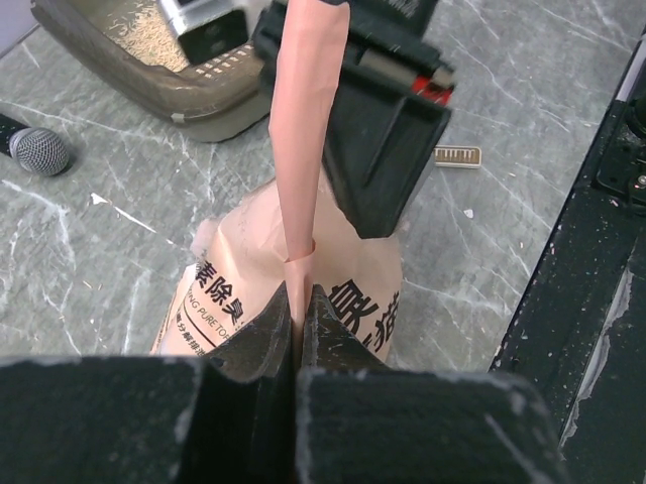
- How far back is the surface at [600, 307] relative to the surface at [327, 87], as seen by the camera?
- Approximately 23.1 cm.
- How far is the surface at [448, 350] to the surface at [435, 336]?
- Approximately 1.5 cm.
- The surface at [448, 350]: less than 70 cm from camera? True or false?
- True.
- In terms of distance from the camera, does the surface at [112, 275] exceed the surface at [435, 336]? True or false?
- True.
